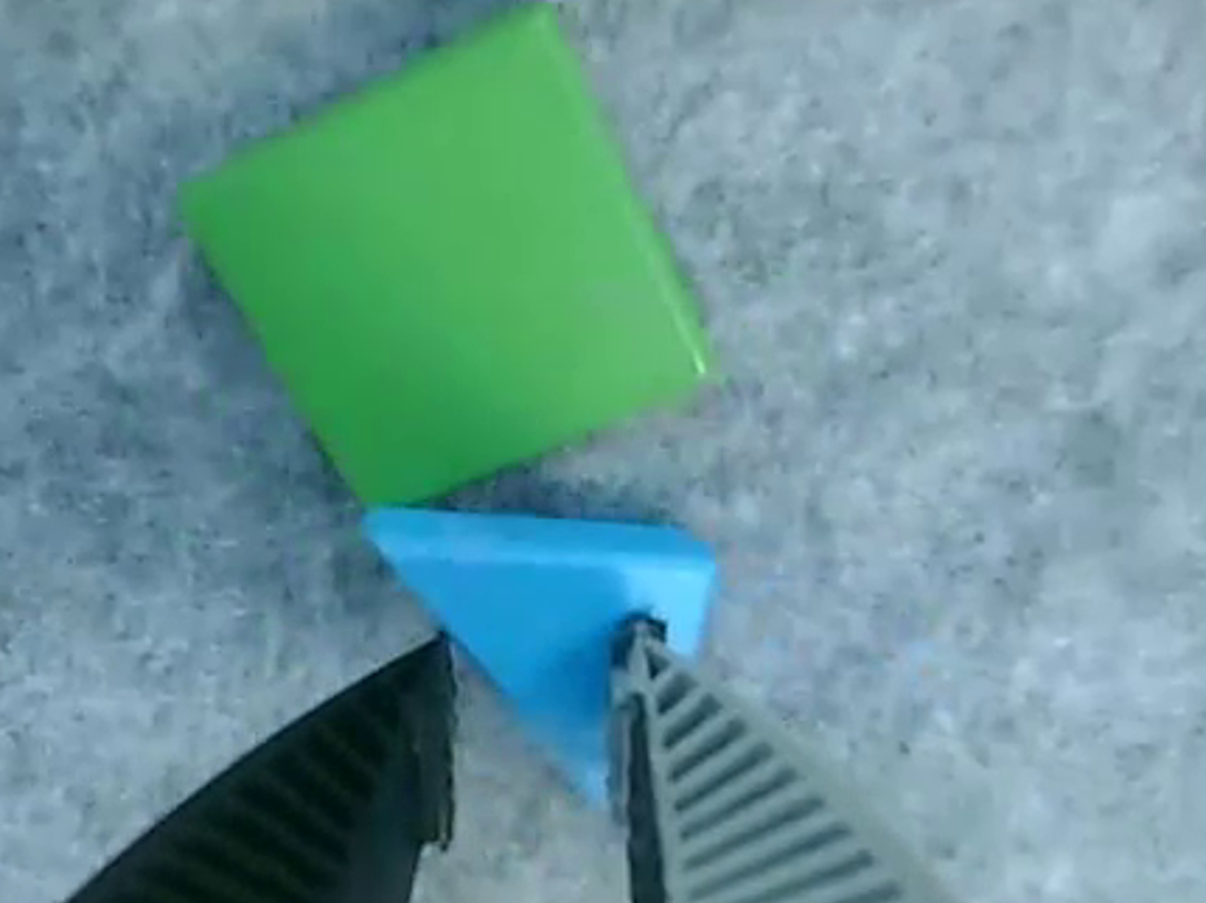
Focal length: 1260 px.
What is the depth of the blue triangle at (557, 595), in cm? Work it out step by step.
True span ≈ 2.1 cm
Opposite edges: (477, 663), (643, 524)
Span in the image = sqrt((643 - 477)^2 + (663 - 524)^2) = 217 px
Depth = focal length * true span / span in the image = 1260 * 2.1 / 217 = 12.2 cm
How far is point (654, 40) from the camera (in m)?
0.110
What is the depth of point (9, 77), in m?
0.114
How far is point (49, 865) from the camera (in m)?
0.149
